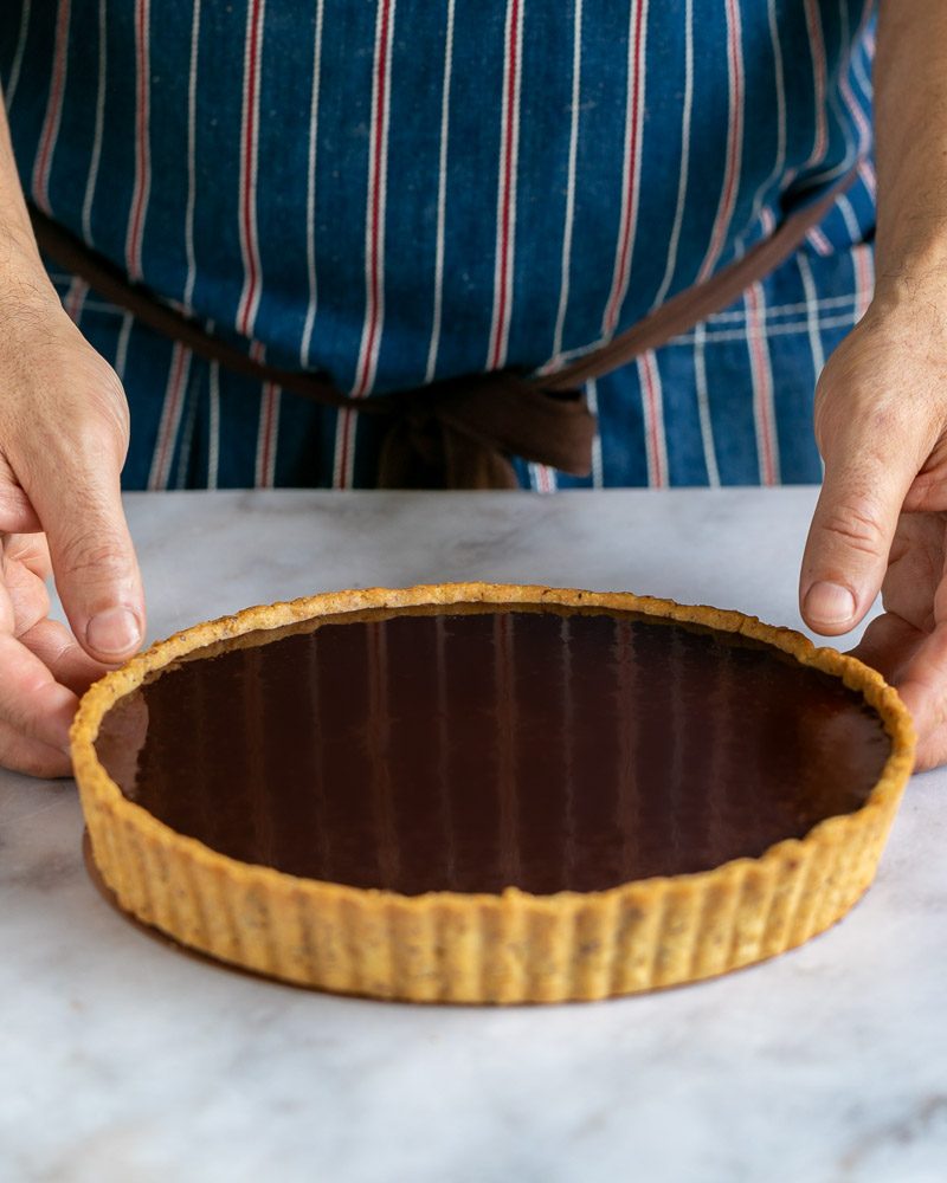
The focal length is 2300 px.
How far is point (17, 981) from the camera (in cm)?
64.0
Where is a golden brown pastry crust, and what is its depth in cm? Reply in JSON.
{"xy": [509, 920], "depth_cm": 60.6}
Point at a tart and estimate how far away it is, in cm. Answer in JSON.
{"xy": [487, 790], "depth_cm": 66.5}
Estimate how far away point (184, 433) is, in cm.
101.7
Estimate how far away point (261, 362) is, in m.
0.974
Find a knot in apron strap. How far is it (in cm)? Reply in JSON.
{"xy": [482, 432], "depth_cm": 97.7}
